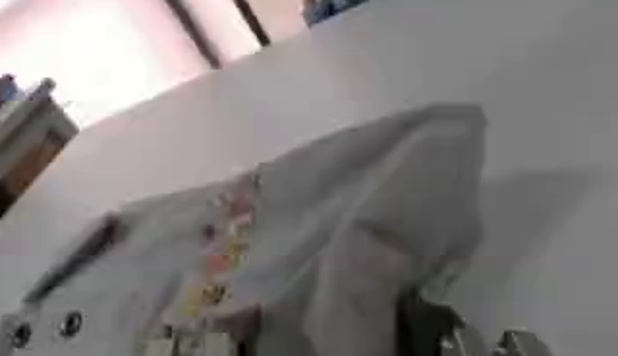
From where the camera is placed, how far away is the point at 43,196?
62.9 cm

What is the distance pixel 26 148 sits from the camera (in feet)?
3.92

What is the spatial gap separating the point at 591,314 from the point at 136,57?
2364mm

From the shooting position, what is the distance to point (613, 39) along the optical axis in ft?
1.00

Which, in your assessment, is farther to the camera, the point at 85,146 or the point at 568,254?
the point at 85,146

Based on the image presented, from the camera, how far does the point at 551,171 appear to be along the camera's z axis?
0.26m

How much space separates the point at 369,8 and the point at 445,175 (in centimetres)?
32.0

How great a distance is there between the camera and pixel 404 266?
228 millimetres

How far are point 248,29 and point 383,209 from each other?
2.06m

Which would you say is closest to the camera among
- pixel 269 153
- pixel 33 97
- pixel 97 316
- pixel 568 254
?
pixel 568 254

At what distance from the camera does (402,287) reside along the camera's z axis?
224 millimetres

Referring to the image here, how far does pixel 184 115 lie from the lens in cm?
57.9

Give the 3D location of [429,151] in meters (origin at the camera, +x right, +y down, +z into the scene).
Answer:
(0.046, -0.010, 0.244)

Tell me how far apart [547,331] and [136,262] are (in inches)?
8.17

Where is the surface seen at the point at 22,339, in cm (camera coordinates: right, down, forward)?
(-14.9, 8.4, 33.1)

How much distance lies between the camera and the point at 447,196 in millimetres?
241

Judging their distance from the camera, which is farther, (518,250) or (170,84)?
(170,84)

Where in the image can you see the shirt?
[331, 231]
